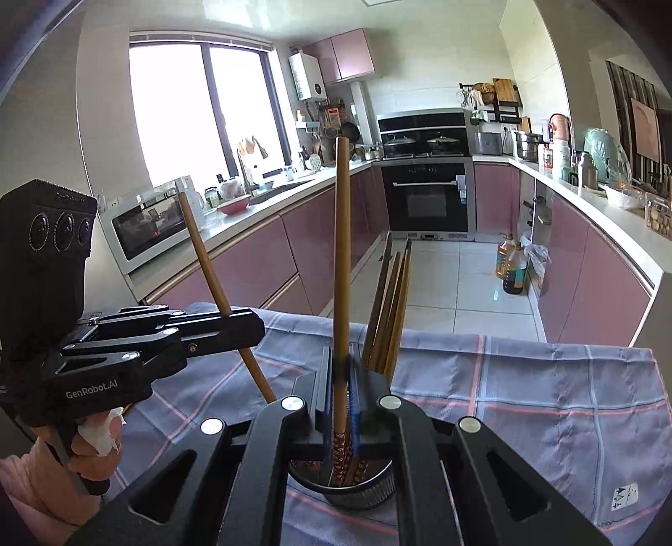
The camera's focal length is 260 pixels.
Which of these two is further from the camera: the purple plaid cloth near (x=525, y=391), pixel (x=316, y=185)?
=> pixel (x=316, y=185)
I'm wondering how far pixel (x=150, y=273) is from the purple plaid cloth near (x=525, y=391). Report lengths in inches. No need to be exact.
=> 37 inches
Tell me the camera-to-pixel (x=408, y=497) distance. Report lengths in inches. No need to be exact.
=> 2 inches
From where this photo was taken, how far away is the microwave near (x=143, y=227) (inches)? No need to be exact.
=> 29 inches
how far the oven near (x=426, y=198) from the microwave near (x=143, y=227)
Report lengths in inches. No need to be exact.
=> 85 inches
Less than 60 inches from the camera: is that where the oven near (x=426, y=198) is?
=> no
